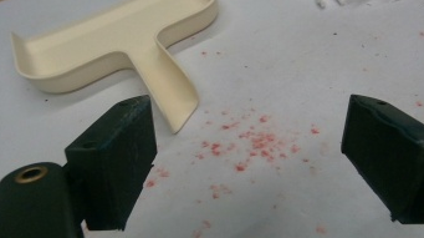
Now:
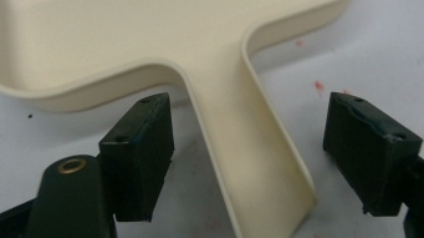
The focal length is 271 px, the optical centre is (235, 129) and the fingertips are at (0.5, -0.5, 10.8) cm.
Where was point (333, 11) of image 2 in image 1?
[208, 17]
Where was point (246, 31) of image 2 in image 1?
[159, 32]
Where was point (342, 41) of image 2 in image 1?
[215, 32]
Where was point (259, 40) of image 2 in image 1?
[170, 39]
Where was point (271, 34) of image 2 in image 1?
[175, 33]
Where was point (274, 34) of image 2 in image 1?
[176, 33]
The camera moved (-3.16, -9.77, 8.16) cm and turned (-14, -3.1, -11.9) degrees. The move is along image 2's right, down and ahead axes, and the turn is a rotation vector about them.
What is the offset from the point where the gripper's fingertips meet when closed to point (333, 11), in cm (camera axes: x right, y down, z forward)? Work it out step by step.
Match in image 1: (208, 17)
Lens distortion: small
With the camera's turn undone = (208, 17) rotated by (14, 3.1, 11.9) degrees = (254, -73)
Disparity in y = -73 - 11 = -84 px
Pixels from centre = -73 - 129 = -202 px
Depth = (focal length * move down - pixels from centre * move ahead) / disparity = (271 * (-9.77) - (-202) * 8.16) / (-84) = (-2647.67 - (-1648.32)) / (-84) = -999.35 / (-84) = 11.9 cm
Right of the camera = (x - centre x) * depth / focal length = (333 - 235) * 11.9 / 271 = 4.3 cm
Down from the camera = (y - centre y) * depth / focal length = (11 - 129) * 11.9 / 271 = -5.2 cm
Offset = (right, down, depth) - fingertips = (4.3, -5.2, 11.9) - (0.5, -0.5, 10.8) = (3.8, -4.7, 1.1) cm
Between the fingers? no
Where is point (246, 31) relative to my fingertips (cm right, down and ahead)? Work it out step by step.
Match in image 1: (159, 32)
Lens distortion: small
With the camera's turn undone = (159, 32) rotated by (14, 3.1, 11.9) degrees = (197, -64)
Disparity in y = -64 - 31 = -95 px
Pixels from centre = -64 - 129 = -193 px
Depth = (focal length * move down - pixels from centre * move ahead) / disparity = (271 * (-9.77) - (-193) * 8.16) / (-95) = (-2647.67 - (-1574.88)) / (-95) = -1072.79 / (-95) = 11.3 cm
Right of the camera = (x - centre x) * depth / focal length = (246 - 235) * 11.3 / 271 = 0.5 cm
Down from the camera = (y - centre y) * depth / focal length = (31 - 129) * 11.3 / 271 = -4.1 cm
Offset = (right, down, depth) - fingertips = (0.5, -4.1, 11.3) - (0.5, -0.5, 10.8) = (0.0, -3.6, 0.5) cm
Between the fingers? no
